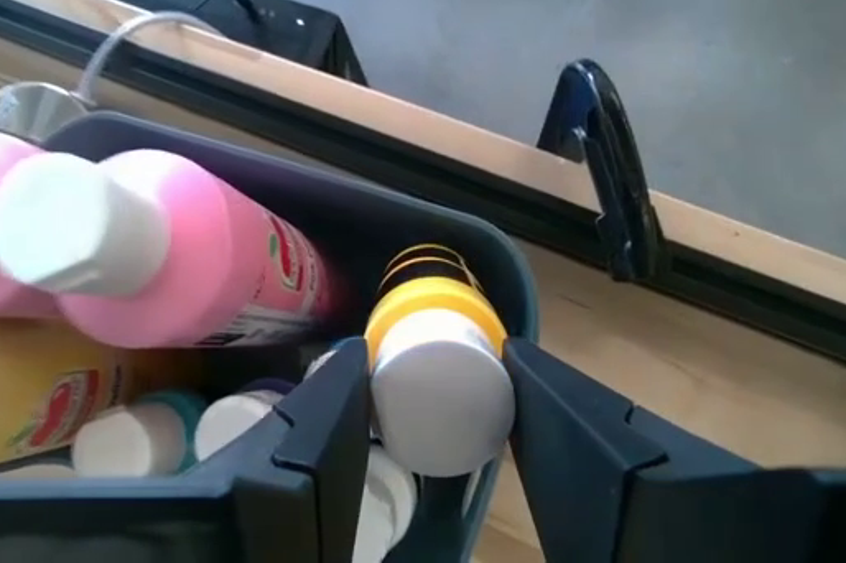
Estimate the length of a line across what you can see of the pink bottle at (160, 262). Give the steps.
Real size ≈ 4.7 cm
Opposite edges: (159, 151), (162, 344)
Size in pixels = √((162 − 159)² + (344 − 151)²) = 193 px
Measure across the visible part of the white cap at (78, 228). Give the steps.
Real size ≈ 2.5 cm
Opposite edges: (48, 290), (106, 174)
Size in pixels = √((106 − 48)² + (290 − 174)²) = 130 px
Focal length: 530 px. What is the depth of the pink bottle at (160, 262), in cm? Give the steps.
Depth = focal length × real size ÷ size in pixels = 530 × 4.7 ÷ 193 = 12.9 cm
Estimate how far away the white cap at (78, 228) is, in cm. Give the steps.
Depth = focal length × real size ÷ size in pixels = 530 × 2.5 ÷ 130 = 10.2 cm
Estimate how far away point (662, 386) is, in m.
0.233
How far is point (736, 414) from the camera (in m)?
0.227
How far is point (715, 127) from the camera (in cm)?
107.0
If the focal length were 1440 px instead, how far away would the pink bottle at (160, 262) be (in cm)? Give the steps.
Depth = focal length × real size ÷ size in pixels = 1440 × 4.7 ÷ 193 = 35.1 cm
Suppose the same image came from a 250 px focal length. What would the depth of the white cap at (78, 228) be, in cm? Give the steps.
Depth = focal length × real size ÷ size in pixels = 250 × 2.5 ÷ 130 = 4.8 cm
